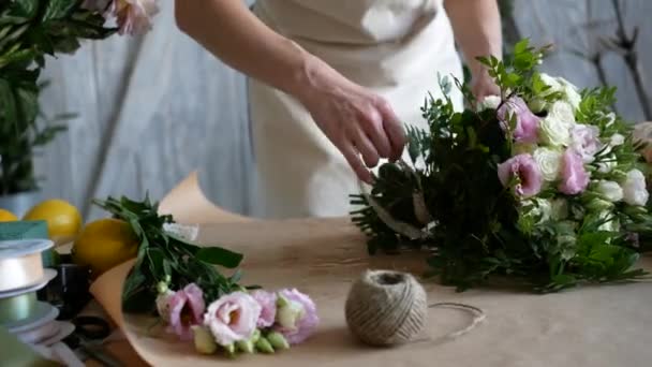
The estimated depth of the spot at pixel [580, 304] from the camera is 1.33 metres.
The 3D distance between the lemon located at [104, 245] and the spot at pixel [580, 304] comes to 0.53 metres.
Taking depth into account, the spot at pixel [290, 260] and the spot at pixel [484, 290] are 0.28 metres apart.
Along the camera's viewing axis, the spot at pixel [480, 236] is 1.46 metres out.
In camera coordinates, the lemon located at [104, 245] has a depth of 1.45 metres.
The spot at pixel [484, 290] is at a depth of 1.40 metres.
